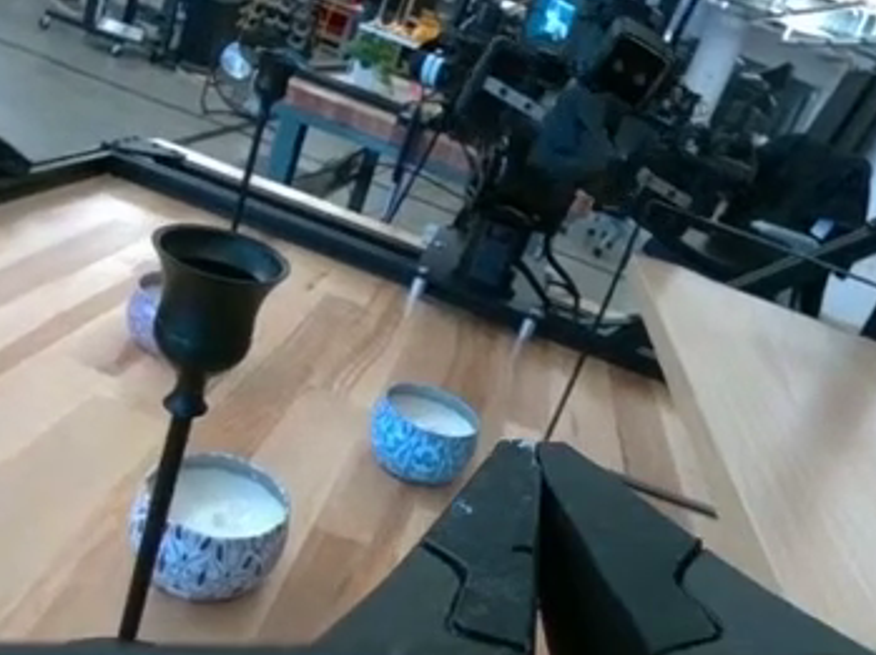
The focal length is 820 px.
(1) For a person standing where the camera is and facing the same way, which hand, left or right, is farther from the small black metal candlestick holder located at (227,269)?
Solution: right
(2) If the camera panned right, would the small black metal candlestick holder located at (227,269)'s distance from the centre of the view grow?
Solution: yes
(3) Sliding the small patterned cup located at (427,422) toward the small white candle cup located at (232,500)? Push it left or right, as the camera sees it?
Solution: left
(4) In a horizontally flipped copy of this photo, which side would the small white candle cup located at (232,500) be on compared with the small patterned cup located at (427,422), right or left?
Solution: right
